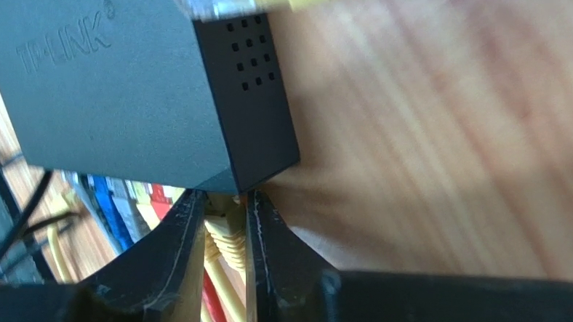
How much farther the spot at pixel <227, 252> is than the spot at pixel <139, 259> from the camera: 66 millimeters.
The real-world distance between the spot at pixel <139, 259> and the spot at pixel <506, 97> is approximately 76 millimeters.
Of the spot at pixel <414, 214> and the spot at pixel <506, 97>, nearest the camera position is the spot at pixel <506, 97>.
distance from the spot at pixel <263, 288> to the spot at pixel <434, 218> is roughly 54 millimeters
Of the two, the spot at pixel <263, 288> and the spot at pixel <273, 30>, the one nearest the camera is the spot at pixel <263, 288>.
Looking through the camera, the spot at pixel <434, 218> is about 115 millimeters away.
